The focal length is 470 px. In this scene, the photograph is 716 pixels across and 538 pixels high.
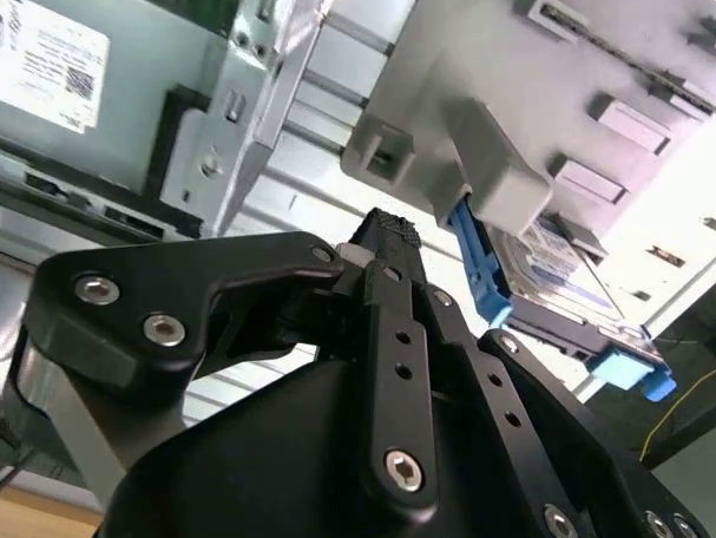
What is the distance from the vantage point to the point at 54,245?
413 mm

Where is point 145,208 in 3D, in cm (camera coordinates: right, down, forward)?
(-9.3, -2.7, 20.3)

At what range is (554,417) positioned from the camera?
10.1 centimetres

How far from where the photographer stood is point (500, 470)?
0.074 m

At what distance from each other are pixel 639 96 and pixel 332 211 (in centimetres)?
23.5

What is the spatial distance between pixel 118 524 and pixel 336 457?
0.098ft

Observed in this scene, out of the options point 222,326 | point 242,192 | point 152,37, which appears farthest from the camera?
point 242,192

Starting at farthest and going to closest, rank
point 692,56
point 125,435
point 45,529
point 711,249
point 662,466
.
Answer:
point 662,466 → point 45,529 → point 711,249 → point 692,56 → point 125,435

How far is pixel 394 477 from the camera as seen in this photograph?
62mm

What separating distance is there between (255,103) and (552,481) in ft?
0.498

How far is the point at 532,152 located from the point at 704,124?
12.4 centimetres

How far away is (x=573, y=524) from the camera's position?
67 millimetres

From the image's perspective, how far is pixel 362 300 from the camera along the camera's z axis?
0.108m

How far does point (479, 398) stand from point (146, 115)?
17.1 cm

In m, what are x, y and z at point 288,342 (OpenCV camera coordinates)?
(-0.016, 0.017, 0.110)

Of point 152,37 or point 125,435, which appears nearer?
point 125,435

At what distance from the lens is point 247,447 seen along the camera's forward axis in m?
0.065

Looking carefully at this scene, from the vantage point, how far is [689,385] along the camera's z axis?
1.547m

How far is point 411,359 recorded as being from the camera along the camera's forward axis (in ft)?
0.288

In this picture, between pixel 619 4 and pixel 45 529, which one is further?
pixel 45 529

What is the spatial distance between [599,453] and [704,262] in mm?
395

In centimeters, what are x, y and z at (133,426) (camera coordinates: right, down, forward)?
(-3.2, 2.3, 6.7)

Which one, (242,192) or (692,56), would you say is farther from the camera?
(692,56)
